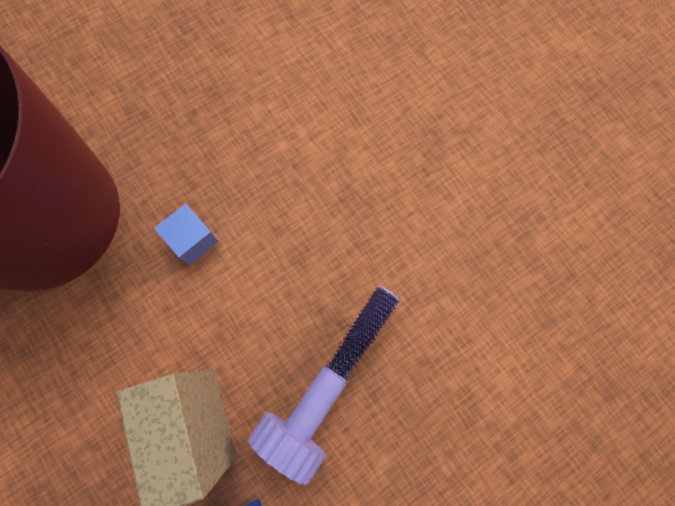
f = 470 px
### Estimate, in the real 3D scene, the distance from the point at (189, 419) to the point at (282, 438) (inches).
2.1 inches

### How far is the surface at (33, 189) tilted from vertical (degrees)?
3°

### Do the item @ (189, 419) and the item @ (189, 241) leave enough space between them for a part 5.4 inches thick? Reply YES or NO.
NO

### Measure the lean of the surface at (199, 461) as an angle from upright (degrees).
1°

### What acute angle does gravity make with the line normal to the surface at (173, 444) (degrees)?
0°

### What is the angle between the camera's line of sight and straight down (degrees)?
13°

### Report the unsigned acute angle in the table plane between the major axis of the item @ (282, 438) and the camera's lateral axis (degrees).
56°

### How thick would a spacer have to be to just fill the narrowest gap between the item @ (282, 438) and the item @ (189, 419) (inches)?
0.5 inches

